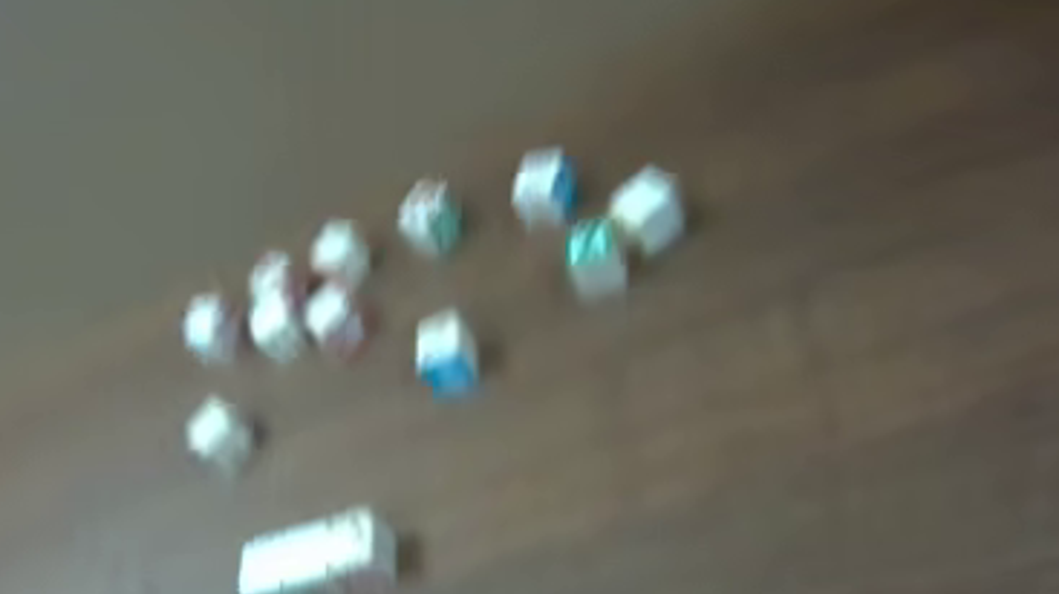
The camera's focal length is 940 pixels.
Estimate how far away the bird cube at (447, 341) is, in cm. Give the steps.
Physical span ≈ 5.4 cm
Edge pixels: (447, 312), (447, 396)
Span in the image = 396 − 312 = 84 px
Depth = focal length × physical span ÷ span in the image = 940 × 5.4 ÷ 84 = 60.4 cm
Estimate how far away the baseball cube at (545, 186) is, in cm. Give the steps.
Physical span ≈ 4.9 cm
Edge pixels: (545, 151), (545, 223)
Span in the image = 223 − 151 = 72 px
Depth = focal length × physical span ÷ span in the image = 940 × 4.9 ÷ 72 = 64.0 cm
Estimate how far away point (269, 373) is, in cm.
71.5
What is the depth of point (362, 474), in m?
0.61
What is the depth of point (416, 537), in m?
0.56
